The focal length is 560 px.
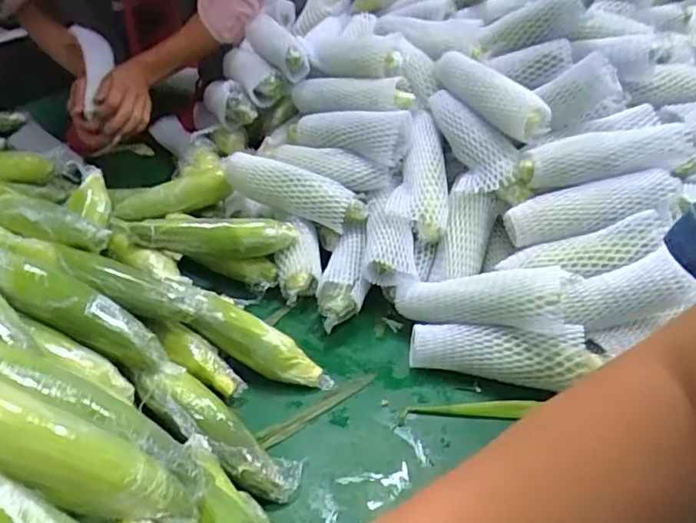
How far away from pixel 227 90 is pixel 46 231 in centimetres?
47.8

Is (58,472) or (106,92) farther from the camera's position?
(106,92)

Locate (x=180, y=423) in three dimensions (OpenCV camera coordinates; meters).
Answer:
(-0.181, 0.174, 0.604)

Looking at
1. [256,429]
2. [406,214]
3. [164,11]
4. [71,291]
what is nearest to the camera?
[71,291]

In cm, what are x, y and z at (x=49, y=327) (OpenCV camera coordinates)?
(-32.3, 7.1, 60.8)

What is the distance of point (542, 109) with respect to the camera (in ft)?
2.529

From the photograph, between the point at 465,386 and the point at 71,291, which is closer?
the point at 71,291

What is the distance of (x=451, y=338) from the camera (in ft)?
2.380

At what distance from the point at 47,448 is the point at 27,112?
43.04 inches

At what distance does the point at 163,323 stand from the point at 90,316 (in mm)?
97

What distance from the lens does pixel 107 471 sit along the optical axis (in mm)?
387

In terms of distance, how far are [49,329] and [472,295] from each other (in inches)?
19.70

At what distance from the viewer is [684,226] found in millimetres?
555

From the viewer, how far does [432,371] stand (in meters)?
0.736

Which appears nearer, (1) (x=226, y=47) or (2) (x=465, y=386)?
(2) (x=465, y=386)

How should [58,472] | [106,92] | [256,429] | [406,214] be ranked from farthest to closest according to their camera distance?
[106,92] → [406,214] → [256,429] → [58,472]

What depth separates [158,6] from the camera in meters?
1.241

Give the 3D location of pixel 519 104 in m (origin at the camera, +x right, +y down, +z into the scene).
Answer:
(0.239, -0.219, 0.781)

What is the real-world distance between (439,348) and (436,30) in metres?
0.607

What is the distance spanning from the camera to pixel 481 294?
2.367 feet

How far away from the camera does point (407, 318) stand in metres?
0.800

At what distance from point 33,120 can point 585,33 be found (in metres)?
1.122

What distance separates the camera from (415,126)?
0.870 m
